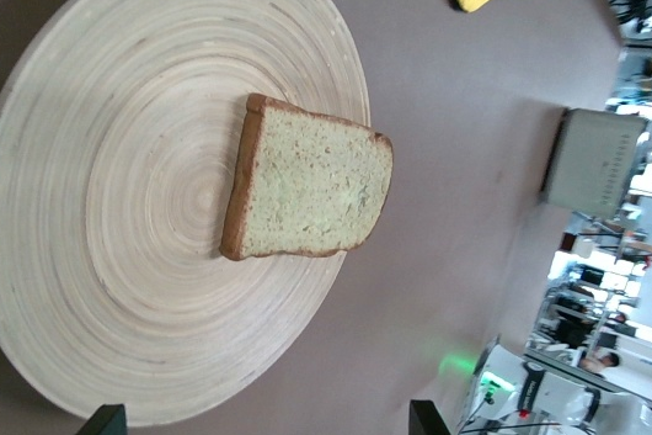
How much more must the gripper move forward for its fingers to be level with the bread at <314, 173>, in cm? 20.1 cm
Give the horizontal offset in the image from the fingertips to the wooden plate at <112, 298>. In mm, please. 101 mm left
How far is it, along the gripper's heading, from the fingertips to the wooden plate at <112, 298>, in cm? 11.9 cm
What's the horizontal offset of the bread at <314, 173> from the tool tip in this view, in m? 0.020 m right
